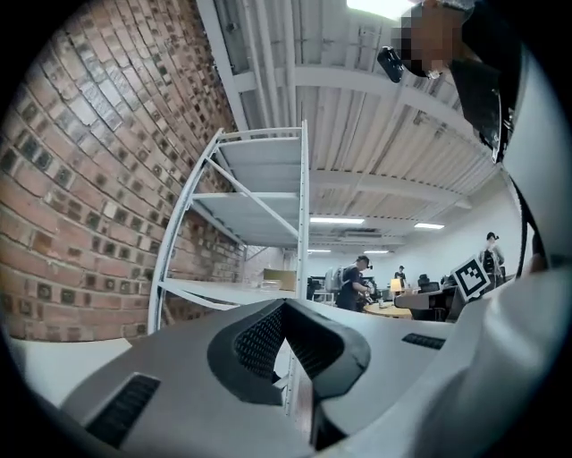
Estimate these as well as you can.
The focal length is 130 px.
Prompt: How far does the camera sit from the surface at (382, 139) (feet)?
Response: 5 feet

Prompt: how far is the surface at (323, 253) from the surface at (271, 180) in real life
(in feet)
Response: 15 feet

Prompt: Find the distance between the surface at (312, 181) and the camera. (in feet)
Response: 8 feet

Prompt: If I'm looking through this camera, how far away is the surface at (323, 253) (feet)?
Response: 17 feet

